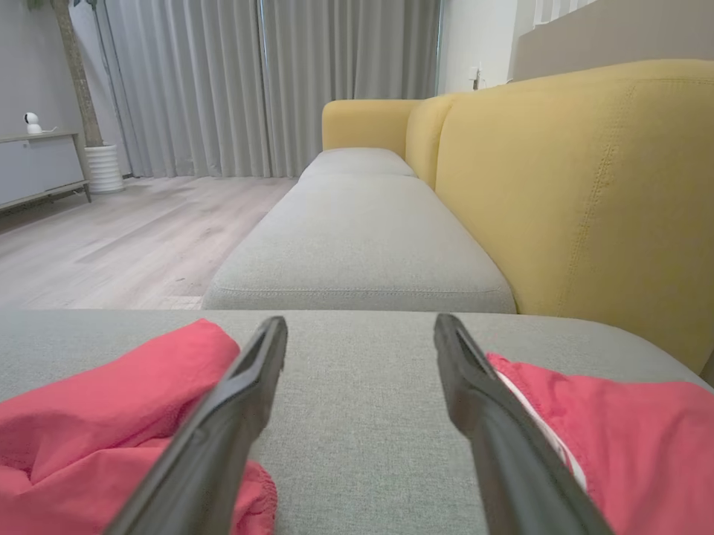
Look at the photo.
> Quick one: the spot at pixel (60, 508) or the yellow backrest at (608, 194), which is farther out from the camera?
the yellow backrest at (608, 194)
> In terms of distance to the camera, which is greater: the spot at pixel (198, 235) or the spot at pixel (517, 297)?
the spot at pixel (198, 235)
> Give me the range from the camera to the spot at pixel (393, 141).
271.9 centimetres
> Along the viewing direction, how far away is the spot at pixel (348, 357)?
35.5 centimetres
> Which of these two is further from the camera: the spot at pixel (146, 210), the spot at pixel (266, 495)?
the spot at pixel (146, 210)
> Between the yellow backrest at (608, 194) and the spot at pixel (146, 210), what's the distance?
271.5 centimetres
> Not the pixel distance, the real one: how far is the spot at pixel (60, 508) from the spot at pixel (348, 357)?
23.8 centimetres
